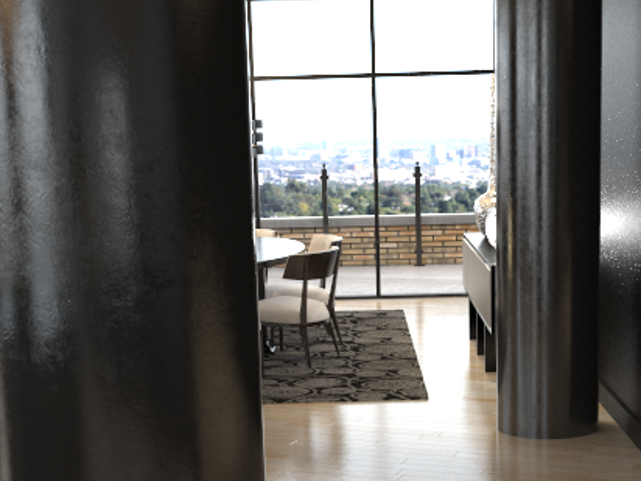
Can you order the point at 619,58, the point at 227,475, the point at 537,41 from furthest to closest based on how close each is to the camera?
the point at 619,58
the point at 537,41
the point at 227,475

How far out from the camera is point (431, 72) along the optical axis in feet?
41.4

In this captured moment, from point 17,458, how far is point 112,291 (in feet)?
1.69

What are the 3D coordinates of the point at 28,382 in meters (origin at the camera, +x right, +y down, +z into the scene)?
(-0.77, 0.37, 3.61)

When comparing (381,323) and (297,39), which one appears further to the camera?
(297,39)

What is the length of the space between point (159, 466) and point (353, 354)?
618 cm

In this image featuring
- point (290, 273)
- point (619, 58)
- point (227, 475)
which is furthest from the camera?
point (290, 273)

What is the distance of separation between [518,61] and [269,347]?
3587 mm

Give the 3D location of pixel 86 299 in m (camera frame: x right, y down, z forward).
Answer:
(-0.61, 0.16, 3.60)

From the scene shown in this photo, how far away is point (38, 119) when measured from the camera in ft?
11.6

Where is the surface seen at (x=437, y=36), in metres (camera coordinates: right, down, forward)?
(1.06, -1.82, 12.63)

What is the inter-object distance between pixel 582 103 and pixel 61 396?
4143mm

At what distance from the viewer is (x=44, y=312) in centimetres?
359

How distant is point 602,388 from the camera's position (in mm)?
7926

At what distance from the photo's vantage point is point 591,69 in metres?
7.09

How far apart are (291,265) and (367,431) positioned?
6.62 feet

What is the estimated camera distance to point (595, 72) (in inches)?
280

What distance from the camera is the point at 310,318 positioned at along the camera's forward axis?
30.9 ft

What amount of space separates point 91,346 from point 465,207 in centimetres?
937

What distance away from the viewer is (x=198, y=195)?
3.72 meters

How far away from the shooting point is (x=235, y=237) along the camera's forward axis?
3831 mm
